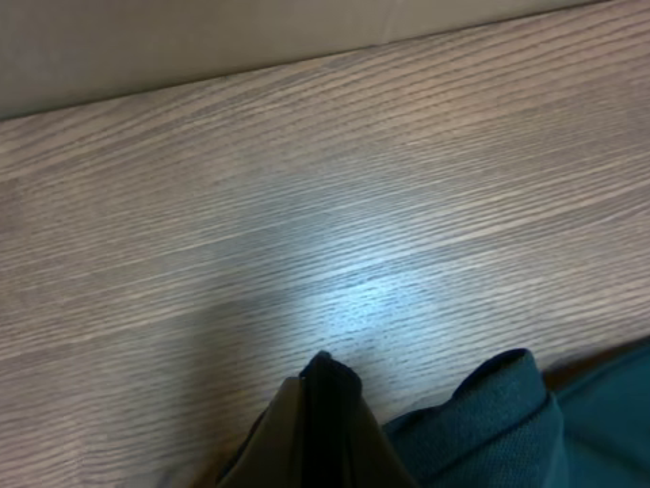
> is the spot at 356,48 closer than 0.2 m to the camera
No
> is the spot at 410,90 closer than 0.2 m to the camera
No
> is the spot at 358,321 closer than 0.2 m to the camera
No
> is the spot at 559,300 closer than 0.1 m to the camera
No
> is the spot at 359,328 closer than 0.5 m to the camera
Yes
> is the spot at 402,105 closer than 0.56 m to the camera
Yes
